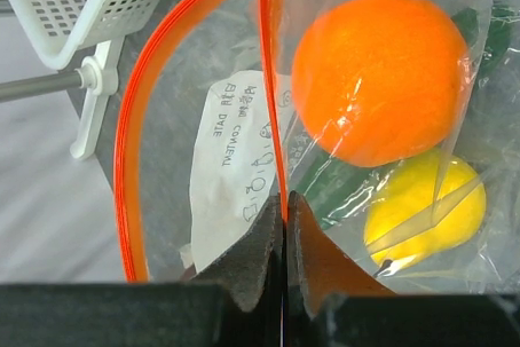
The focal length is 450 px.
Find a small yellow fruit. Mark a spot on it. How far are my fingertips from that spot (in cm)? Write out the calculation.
Where the fingertips would meet: pixel (286, 205), depth ≈ 14.9 cm
Small yellow fruit: pixel (403, 204), depth ≈ 25.9 cm
Forward = object depth − fingertip depth = 25.9 − 14.9 = 11.0 cm
Right of the fingertips ≈ 6.6 cm
Down from the fingertips ≈ 1.3 cm
Total distance = √(forward² + right² + down²) = √(11.0² + 6.6² + 1.3²) = 12.9 cm
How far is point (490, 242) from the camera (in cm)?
30.9
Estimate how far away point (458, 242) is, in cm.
27.5
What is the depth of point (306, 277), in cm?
8.4
